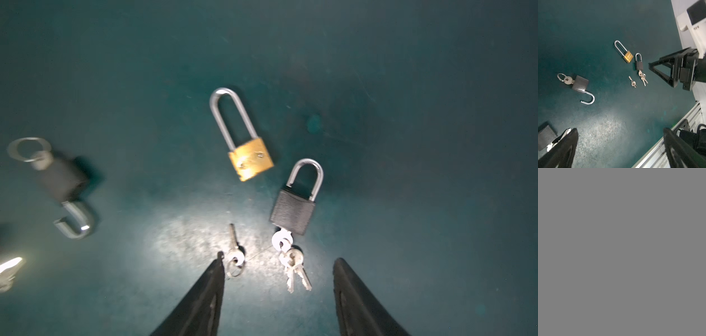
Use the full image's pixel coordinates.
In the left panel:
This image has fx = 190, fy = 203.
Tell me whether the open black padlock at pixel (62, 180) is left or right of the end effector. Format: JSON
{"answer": "left"}
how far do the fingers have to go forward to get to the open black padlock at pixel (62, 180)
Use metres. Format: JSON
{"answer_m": 0.078}
